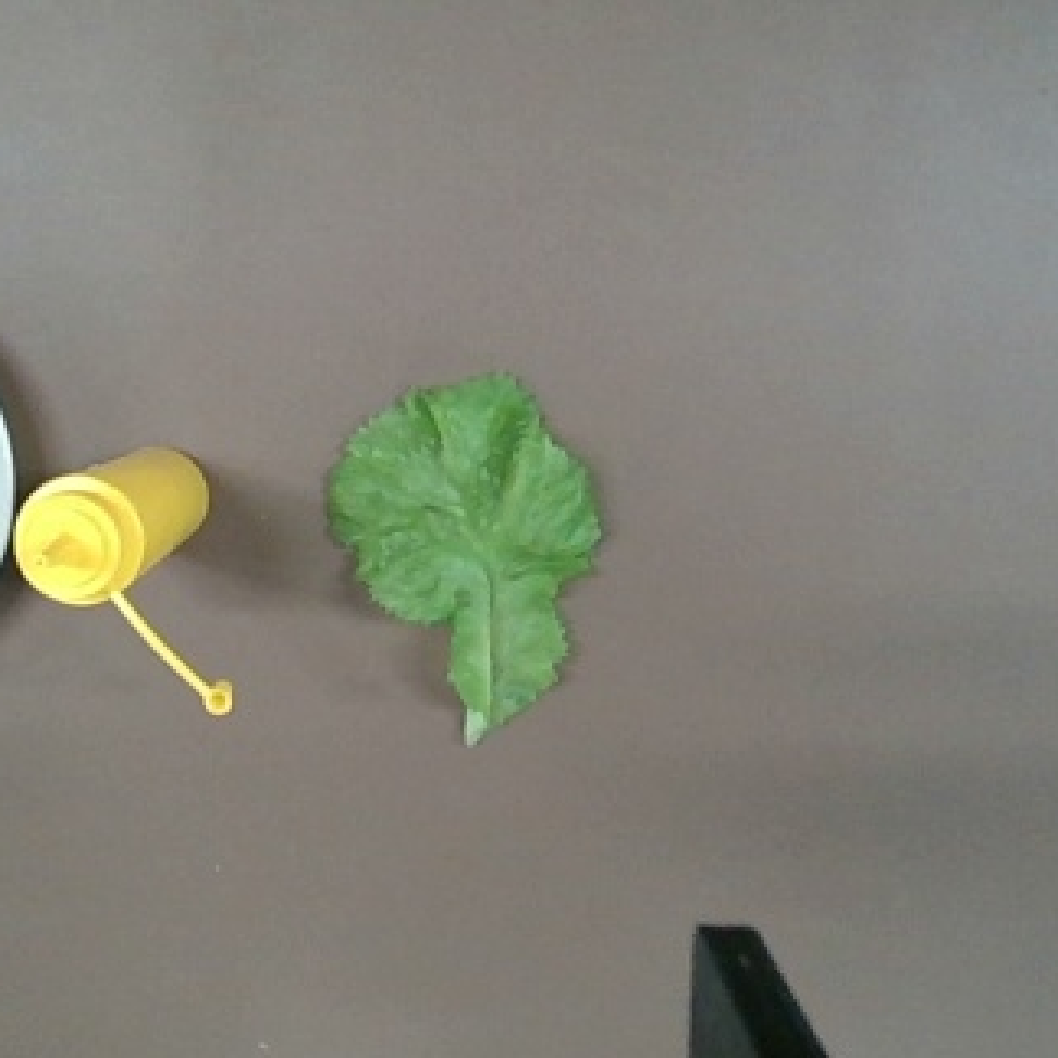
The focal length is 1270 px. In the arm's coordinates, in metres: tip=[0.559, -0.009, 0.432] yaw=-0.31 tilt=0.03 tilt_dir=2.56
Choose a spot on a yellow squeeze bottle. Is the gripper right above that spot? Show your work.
Yellow squeeze bottle: pixel (99, 524)
Where the gripper would land: (413, 528)
Error right in the image ≈ -0.106 m
Error up in the image ≈ 0.021 m
Image right, in the arm's axes = (cos(yaw), sin(yaw)) = (cos(-0.31), sin(-0.31)) = (0.952, -0.305)
Image up, in the arm's axes = (-sin(yaw), cos(yaw)) = (0.305, 0.952)
Move = error right × image right + error up × image up = -0.106 × (0.952, -0.305) + 0.021 × (0.305, 0.952) = (-0.095, 0.052) m
Target = tip + move = (0.559, -0.009) + (-0.095, 0.052) = (0.464, 0.043) m
Length of the move = √((-0.095)² + 0.052²) = 0.108 m
Lined up (within 0.02 m)? 0.108 ≥ 0.02, so no
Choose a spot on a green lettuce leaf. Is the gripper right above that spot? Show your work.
Green lettuce leaf: pixel (462, 507)
Where the gripper would land: (413, 528)
Error right in the image ≈ 0.022 m
Error up in the image ≈ 0.009 m
Image right, in the arm's axes = (cos(yaw), sin(yaw)) = (cos(-0.31), sin(-0.31)) = (0.952, -0.305)
Image up, in the arm's axes = (-sin(yaw), cos(yaw)) = (0.305, 0.952)
Move = error right × image right + error up × image up = 0.022 × (0.952, -0.305) + 0.009 × (0.305, 0.952) = (0.024, 0.002) m
Target = tip + move = (0.559, -0.009) + (0.024, 0.002) = (0.583, -0.007) m
Length of the move = √(0.024² + 0.002²) = 0.024 m
Lined up (within 0.02 m)? 0.024 ≥ 0.02, so no
